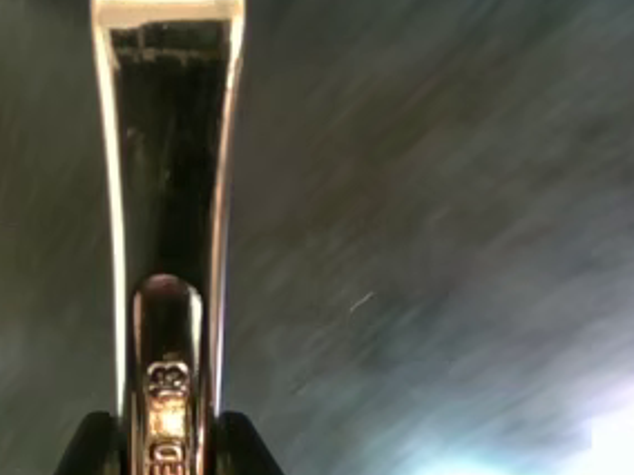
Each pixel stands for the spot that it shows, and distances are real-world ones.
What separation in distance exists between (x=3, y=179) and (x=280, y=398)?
0.187 m

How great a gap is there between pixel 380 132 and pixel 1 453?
9.92 inches

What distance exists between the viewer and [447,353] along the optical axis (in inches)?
13.02

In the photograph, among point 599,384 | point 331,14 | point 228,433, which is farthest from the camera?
point 331,14

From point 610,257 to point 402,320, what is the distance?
8.4 cm

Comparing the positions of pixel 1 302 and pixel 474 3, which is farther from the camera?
pixel 1 302

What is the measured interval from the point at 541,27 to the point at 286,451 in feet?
0.710

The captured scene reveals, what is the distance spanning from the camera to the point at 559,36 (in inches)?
13.12

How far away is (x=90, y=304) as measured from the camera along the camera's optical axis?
35.9cm

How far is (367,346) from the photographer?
336 millimetres

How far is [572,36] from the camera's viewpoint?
33.3cm

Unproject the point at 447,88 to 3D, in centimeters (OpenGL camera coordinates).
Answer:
(5.5, 6.7, -33.9)

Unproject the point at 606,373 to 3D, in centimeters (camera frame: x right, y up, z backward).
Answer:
(11.0, -5.3, -32.2)

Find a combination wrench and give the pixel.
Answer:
(168, 59)

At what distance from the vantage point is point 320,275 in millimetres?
342

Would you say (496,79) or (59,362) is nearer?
(496,79)

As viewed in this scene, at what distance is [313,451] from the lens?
33.6cm

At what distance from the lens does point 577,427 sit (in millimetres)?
322
